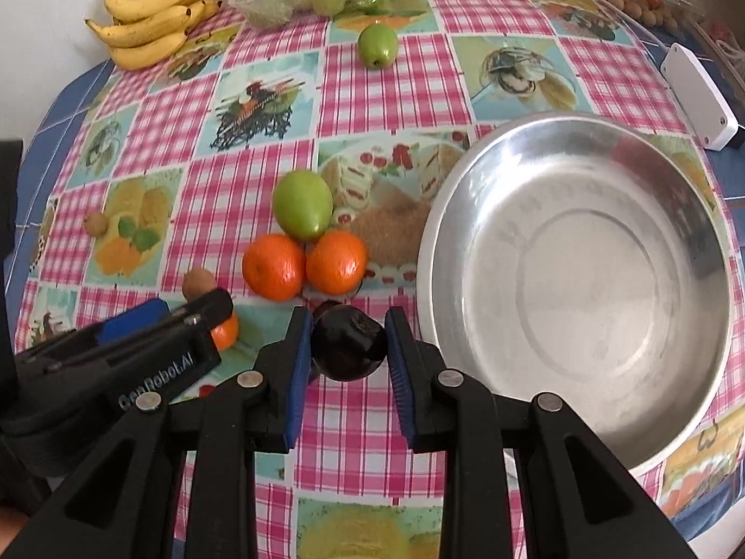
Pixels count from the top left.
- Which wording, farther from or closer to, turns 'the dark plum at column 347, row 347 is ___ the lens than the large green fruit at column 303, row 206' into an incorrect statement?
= farther from
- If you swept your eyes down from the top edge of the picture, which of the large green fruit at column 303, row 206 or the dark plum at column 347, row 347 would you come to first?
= the large green fruit
